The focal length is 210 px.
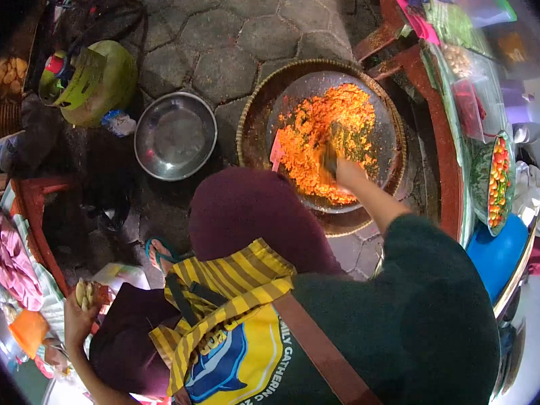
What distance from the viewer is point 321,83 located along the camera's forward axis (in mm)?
498

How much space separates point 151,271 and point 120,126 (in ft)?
1.59

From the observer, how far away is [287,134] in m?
0.53

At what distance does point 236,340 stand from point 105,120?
600 millimetres

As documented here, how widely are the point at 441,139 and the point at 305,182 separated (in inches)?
15.82

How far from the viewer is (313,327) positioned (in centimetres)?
16.9

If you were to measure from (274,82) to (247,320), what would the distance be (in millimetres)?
592

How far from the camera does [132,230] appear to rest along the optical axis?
23.26 inches

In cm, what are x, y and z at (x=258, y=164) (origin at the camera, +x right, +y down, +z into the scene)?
(-3.3, -10.7, 57.9)

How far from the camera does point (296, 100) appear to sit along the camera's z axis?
1.658 feet

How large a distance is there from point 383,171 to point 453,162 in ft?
0.79

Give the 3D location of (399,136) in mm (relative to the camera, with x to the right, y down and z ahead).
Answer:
(473, -244, 627)

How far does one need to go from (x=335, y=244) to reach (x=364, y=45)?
2.326 ft

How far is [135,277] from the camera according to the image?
0.51 m

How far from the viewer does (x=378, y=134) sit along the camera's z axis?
563 millimetres

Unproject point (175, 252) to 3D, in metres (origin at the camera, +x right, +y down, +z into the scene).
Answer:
(-0.299, 0.155, 0.591)

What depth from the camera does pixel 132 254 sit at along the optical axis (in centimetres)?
60.8

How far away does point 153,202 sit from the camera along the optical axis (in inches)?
22.55
